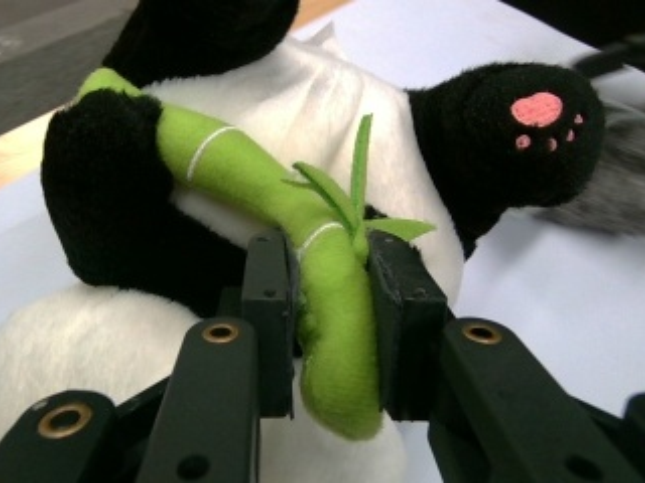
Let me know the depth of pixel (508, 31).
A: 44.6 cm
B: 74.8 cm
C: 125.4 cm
A
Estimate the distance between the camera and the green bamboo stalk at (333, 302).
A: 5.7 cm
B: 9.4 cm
B
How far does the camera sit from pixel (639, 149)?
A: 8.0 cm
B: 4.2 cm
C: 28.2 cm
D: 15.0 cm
C
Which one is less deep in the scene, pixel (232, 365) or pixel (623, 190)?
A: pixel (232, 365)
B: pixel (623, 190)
A
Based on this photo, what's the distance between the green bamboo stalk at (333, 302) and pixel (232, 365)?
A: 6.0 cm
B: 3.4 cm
B
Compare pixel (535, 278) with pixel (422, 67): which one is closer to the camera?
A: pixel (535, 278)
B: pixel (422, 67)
A
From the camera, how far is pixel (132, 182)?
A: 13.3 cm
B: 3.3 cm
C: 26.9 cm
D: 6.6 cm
A
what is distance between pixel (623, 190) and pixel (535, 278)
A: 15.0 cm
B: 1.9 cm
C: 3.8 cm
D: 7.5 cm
D
